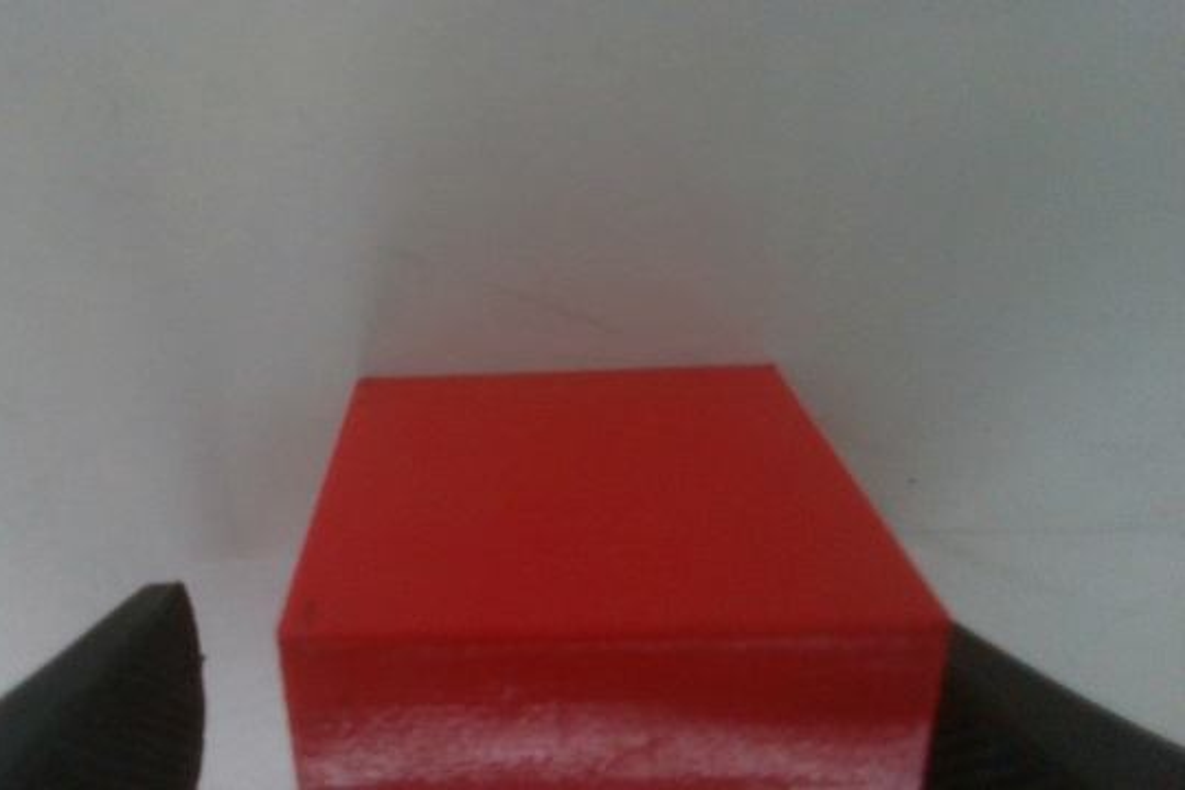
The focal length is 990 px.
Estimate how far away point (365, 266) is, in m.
0.114
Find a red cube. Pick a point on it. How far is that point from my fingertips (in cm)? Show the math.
Where the fingertips would meet: at (524, 638), depth ≈ 11.9 cm
Red cube: at (604, 551), depth ≈ 8.5 cm
Ahead = object depth - fingertip depth = 8.5 - 11.9 = -3.4 cm
Right of the fingertips ≈ 0.6 cm
Down from the fingertips ≈ -1.6 cm
Straight-line distance = sqrt(ahead^2 + right^2 + down^2) = sqrt((-3.4)^2 + 0.6^2 + (-1.6)^2) = 3.8 cm
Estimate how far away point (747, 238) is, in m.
0.113
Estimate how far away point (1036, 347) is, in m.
0.117
